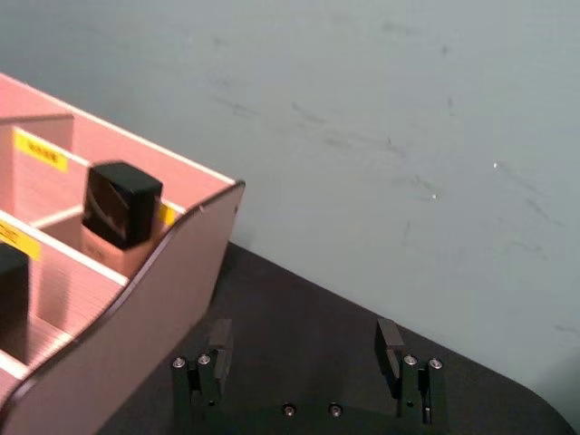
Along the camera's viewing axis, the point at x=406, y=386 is 13 cm out.
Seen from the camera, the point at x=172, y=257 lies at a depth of 21 cm.
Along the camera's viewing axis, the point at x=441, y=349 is 40 cm out.
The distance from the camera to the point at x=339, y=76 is 36 cm.
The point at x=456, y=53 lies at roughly 32 cm from the camera.
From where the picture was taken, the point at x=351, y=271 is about 43 cm away.
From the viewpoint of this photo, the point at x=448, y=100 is 34 cm away.
